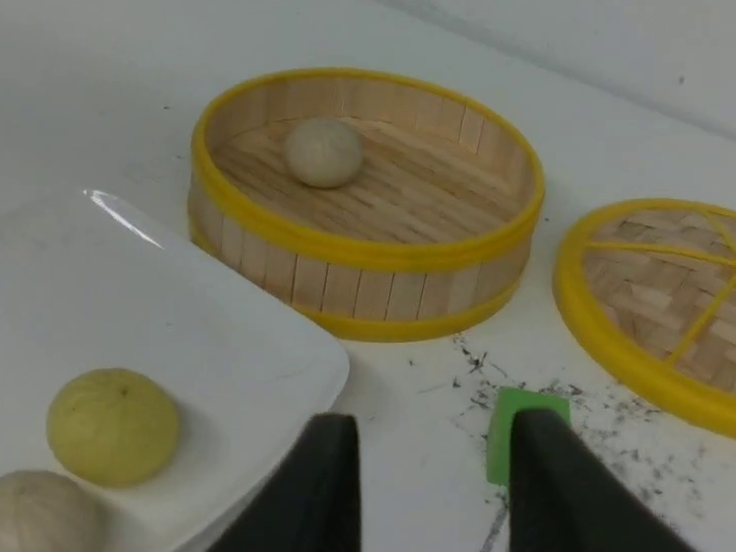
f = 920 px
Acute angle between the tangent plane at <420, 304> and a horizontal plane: 89 degrees
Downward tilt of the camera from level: 37 degrees
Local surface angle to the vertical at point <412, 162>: 89 degrees
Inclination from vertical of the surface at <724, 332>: 78 degrees
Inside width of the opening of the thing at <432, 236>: 21.5cm
